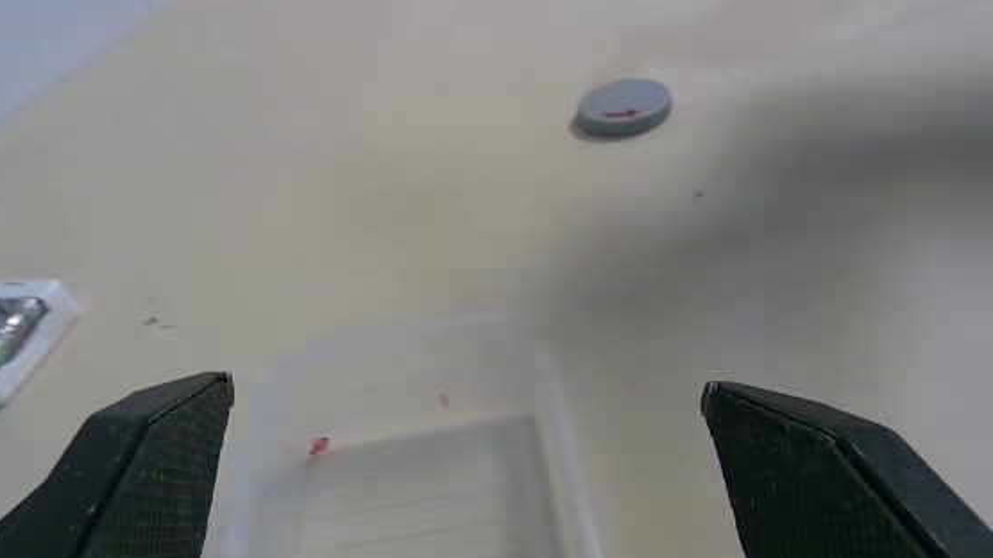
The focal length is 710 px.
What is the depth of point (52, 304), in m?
0.354
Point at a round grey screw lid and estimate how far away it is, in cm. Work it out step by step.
Position in the image: (625, 108)
Edges: (578, 108), (670, 108)
Size in pixels = 670 - 578 = 92 px
True size ≈ 4.9 cm
Depth = focal length * true size / size in pixels = 710 * 4.9 / 92 = 37.8 cm
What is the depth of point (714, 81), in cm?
37.9
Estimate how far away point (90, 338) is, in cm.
35.5
